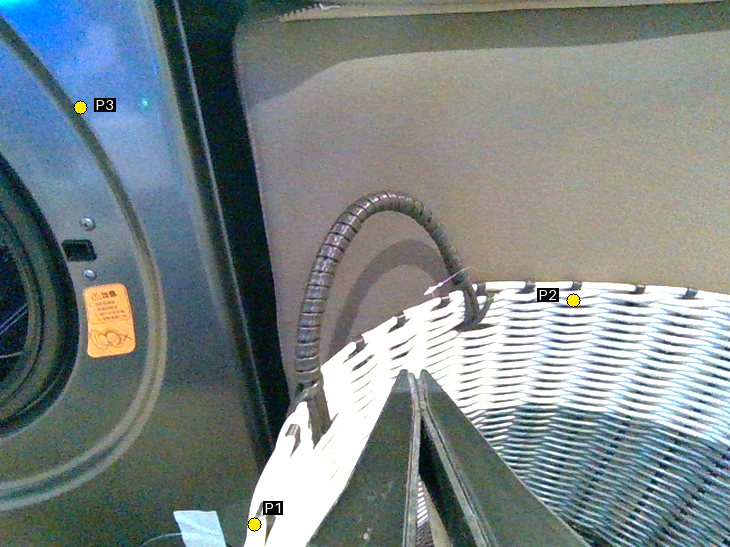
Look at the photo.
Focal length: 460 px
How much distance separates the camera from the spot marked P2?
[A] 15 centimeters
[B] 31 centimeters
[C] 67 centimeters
[B] 31 centimeters

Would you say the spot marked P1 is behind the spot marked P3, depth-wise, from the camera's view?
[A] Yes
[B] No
[B] No

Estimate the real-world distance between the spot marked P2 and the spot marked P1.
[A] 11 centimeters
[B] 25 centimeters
[B] 25 centimeters

